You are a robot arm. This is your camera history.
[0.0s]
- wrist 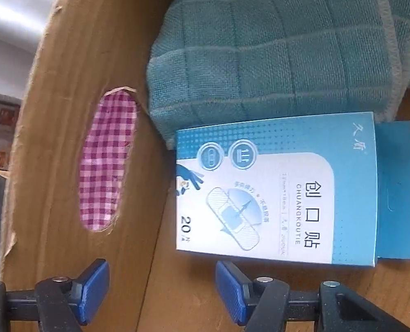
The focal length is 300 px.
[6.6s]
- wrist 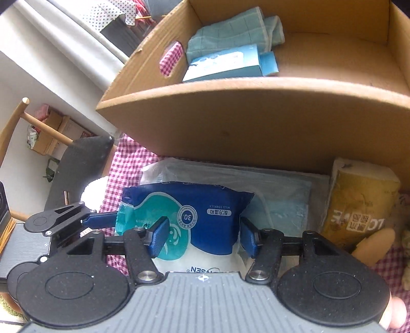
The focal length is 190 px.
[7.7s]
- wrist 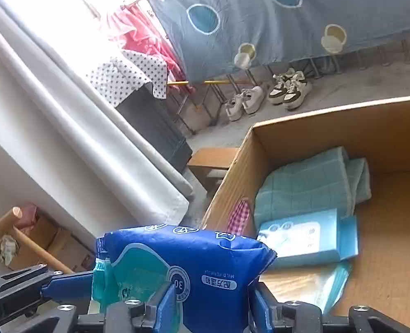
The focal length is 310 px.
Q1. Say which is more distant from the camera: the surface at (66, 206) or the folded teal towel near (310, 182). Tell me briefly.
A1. The surface at (66, 206) lies farther out.

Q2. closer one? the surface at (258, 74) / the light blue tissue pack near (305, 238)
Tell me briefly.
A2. The light blue tissue pack near (305, 238).

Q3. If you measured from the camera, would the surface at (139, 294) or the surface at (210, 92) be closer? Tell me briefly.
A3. The surface at (139, 294) is nearer the lens.

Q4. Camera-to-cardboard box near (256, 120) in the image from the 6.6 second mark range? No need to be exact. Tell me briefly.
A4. Maybe 0.12 metres.

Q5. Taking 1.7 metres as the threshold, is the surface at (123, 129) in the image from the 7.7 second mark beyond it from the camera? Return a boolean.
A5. False

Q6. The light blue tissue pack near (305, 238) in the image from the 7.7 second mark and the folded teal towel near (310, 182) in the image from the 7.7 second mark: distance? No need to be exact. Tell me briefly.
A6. The distance is about 0.09 metres.

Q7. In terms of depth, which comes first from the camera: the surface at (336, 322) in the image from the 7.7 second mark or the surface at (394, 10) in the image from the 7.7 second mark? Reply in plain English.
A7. The surface at (336, 322) in the image from the 7.7 second mark, I think.

